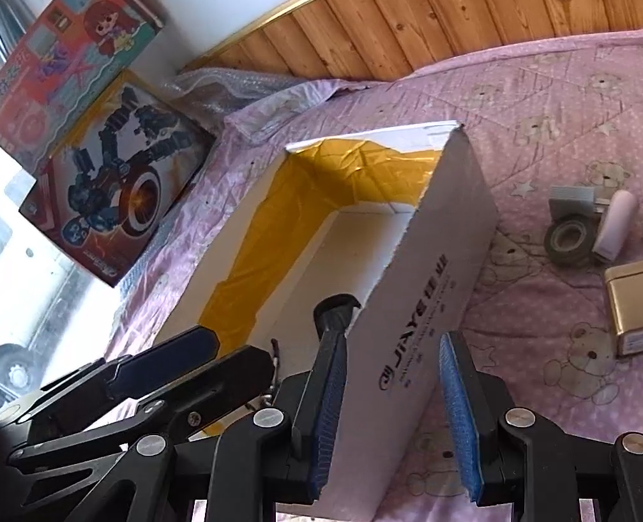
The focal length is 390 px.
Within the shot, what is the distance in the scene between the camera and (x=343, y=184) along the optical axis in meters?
0.451

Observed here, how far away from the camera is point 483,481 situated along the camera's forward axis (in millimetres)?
65

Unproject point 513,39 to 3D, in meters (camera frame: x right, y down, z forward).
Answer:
(0.294, -0.358, 0.502)

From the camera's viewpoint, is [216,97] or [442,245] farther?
[216,97]

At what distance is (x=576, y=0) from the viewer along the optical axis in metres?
0.386

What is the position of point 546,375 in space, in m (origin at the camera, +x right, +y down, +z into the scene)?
(0.160, 0.087, 0.244)

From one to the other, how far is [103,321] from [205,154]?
473mm

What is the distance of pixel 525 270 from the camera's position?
306 millimetres

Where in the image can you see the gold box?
(642,310)

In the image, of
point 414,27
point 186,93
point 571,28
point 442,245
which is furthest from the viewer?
point 186,93

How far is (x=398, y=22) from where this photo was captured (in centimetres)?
58.5

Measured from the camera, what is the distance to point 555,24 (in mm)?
438

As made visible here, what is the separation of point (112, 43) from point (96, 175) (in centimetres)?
33.1

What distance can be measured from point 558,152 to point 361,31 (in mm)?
457

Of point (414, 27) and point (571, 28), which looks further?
point (414, 27)

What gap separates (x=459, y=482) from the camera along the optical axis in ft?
0.778

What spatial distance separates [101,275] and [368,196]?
695 millimetres

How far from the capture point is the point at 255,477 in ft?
0.217
